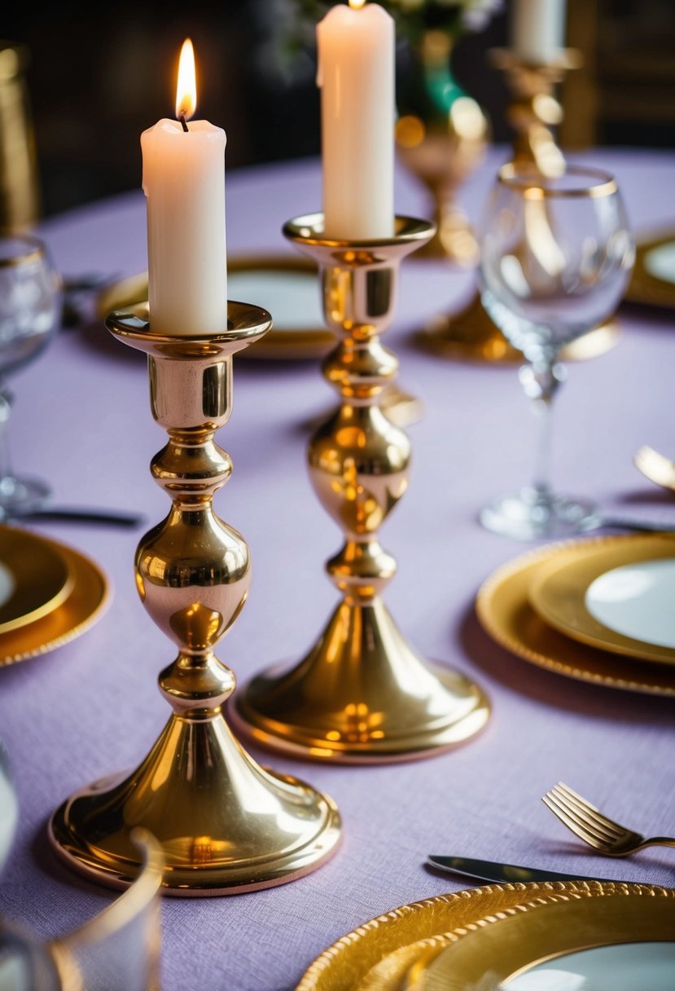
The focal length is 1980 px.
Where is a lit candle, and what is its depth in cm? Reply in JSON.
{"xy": [186, 217], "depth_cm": 70.8}
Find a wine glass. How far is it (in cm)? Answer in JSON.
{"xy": [550, 306], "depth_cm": 106.2}
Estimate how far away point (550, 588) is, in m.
0.926
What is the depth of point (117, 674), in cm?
89.4
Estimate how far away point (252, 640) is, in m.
0.926
